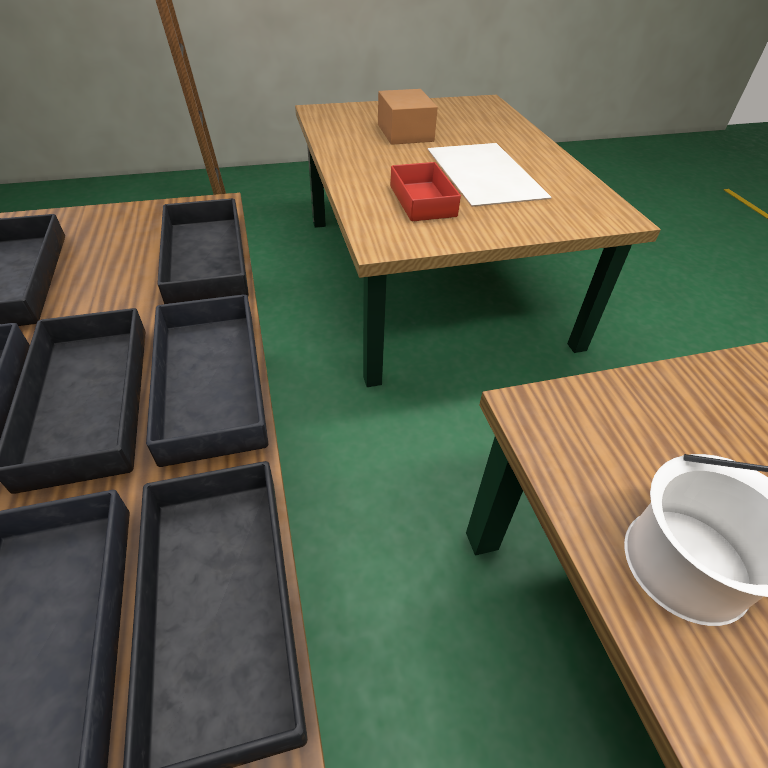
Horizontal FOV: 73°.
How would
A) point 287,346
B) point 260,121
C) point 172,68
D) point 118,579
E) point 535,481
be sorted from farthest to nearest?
point 260,121
point 172,68
point 287,346
point 535,481
point 118,579

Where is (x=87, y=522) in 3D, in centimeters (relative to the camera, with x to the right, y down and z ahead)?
(-63.1, 29.5, 109.8)

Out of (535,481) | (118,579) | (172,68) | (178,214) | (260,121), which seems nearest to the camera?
(118,579)

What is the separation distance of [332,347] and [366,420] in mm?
543

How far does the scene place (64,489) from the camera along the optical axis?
1159 mm

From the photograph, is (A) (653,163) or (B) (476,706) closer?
(B) (476,706)

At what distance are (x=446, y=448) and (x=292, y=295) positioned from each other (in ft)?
4.571

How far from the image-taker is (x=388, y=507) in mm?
2114

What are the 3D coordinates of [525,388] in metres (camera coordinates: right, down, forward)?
(0.418, 0.013, 1.523)

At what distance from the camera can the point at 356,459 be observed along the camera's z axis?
2.275 metres

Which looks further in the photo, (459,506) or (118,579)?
(459,506)

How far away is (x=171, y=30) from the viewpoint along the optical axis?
9.019ft

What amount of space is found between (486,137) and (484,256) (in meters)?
1.203

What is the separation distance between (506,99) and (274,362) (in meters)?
3.382

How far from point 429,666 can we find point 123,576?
110.6 cm

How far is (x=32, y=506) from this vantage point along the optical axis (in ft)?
3.373

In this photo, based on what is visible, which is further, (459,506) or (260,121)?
(260,121)

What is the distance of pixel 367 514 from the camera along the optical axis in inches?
82.24

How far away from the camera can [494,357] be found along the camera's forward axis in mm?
2766

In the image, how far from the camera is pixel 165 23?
2721mm

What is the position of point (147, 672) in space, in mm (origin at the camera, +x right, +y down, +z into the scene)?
(-403, 492, 879)

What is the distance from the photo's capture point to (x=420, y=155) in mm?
2717

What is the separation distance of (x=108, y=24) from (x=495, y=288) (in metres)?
3.124
